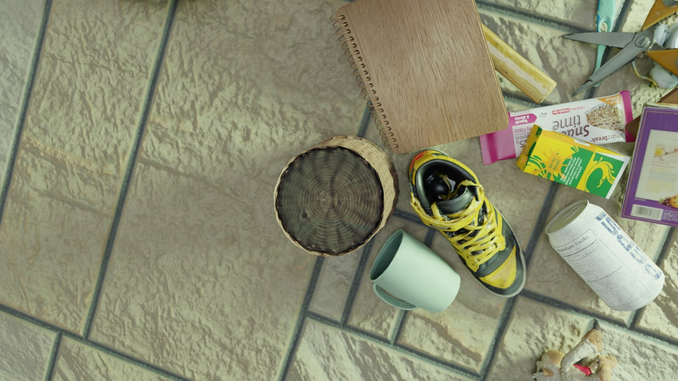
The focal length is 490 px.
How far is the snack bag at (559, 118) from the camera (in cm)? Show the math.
Opposite edges: (479, 139), (632, 114)
Real size: about 20.9 cm
Size in the image = sqrt((632 - 479)^2 + (139 - 114)^2) = 155 px
Depth = focal length * real size / size in the image = 490 * 20.9 / 155 = 66.1 cm
